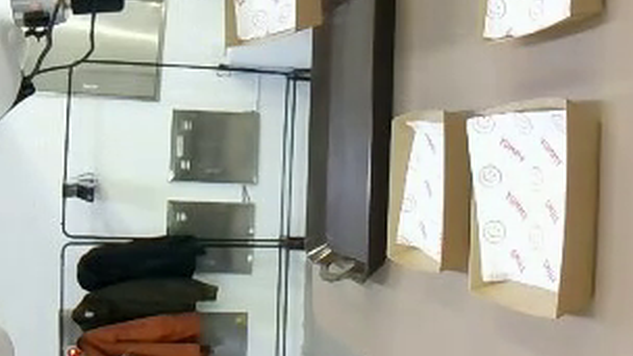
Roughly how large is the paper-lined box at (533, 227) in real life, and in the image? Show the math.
True size ≈ 15.3 cm
Edge pixels: (533, 100), (533, 313)
Apparent size = 313 − 100 = 213 px
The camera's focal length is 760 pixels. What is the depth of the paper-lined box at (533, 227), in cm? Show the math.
Distance from the camera = focal length × true size ÷ apparent size = 760 × 15.3 ÷ 213 = 54.6 cm
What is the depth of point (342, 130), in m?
0.987
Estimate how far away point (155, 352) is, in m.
3.802
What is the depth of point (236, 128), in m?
4.275
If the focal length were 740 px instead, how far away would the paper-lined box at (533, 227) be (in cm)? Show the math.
Distance from the camera = focal length × true size ÷ apparent size = 740 × 15.3 ÷ 213 = 53.2 cm
